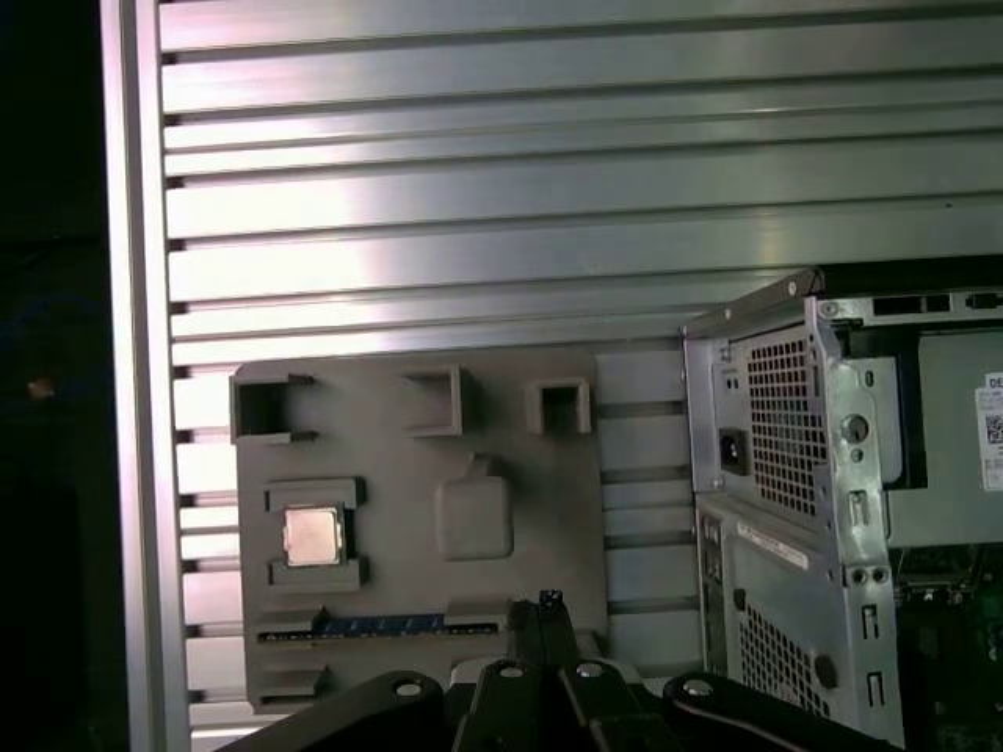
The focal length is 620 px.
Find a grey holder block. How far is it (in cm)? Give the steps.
Position in the image: (558, 403)
Edges: (527, 408), (590, 405)
Apparent span = √((590 − 527)² + (408 − 405)²) = 63 px
Real span ≈ 3.4 cm
Depth = focal length × real span ÷ apparent span = 620 × 3.4 ÷ 63 = 33.5 cm
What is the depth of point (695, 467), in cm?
36.9
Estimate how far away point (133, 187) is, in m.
0.39
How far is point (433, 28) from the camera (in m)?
0.39
